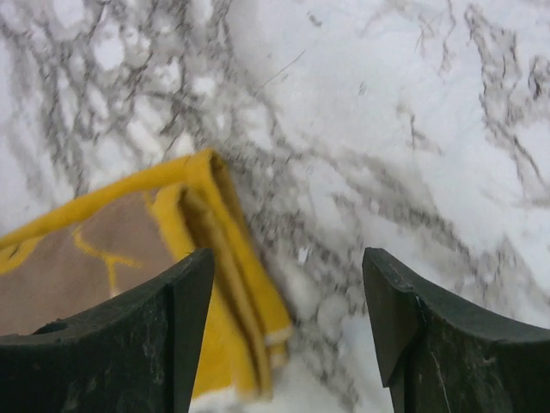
The point at x=180, y=267 sits 0.12 m from the camera.
The image puts the point at x=145, y=164 at a depth of 0.23 m.
The distance from the camera to the point at x=325, y=382 is 0.20 m.
The distance from the point at x=325, y=382 to the point at x=158, y=209 is 0.13 m.
